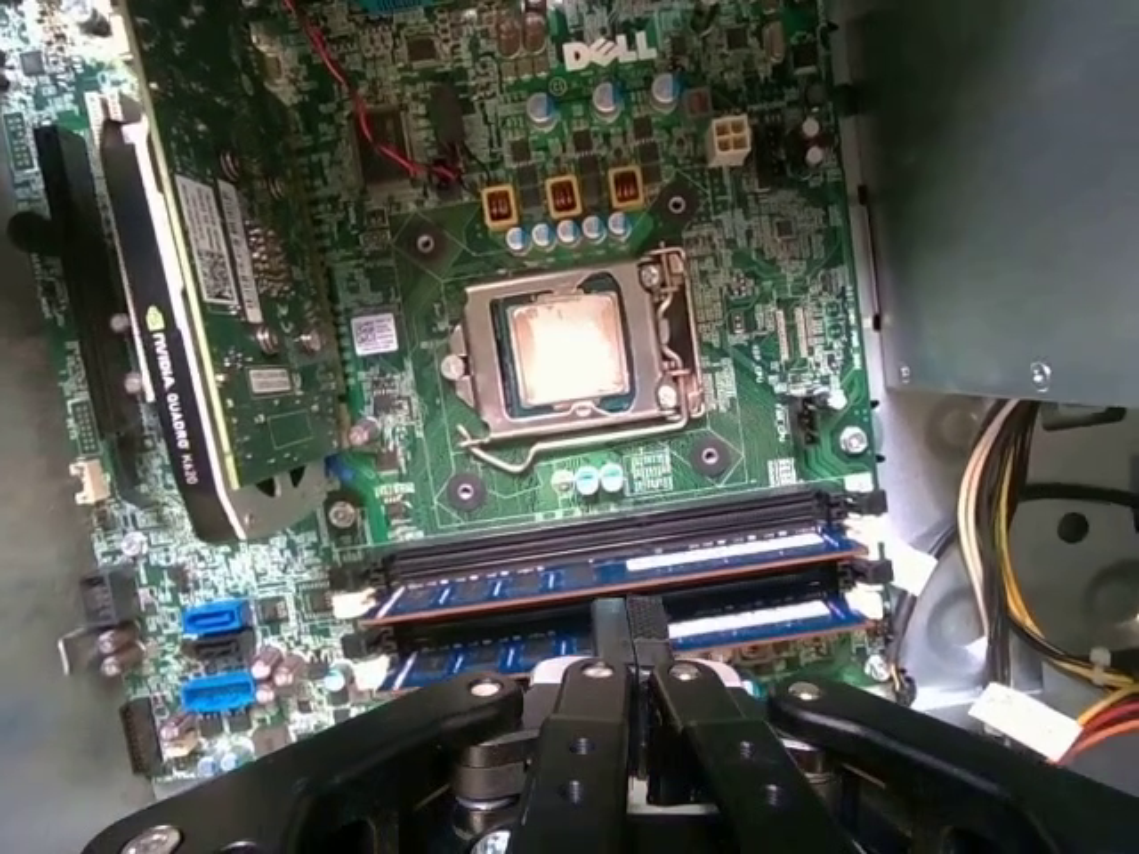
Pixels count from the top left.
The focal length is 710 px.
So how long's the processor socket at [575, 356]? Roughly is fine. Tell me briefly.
Around 7 cm long.

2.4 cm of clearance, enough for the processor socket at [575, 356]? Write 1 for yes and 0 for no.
0

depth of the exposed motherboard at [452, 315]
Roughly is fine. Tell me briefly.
21 cm from the camera.

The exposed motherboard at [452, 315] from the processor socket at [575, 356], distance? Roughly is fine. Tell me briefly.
Looks like 4 cm.

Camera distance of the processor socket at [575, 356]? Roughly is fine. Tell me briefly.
Estimated at 21 cm.

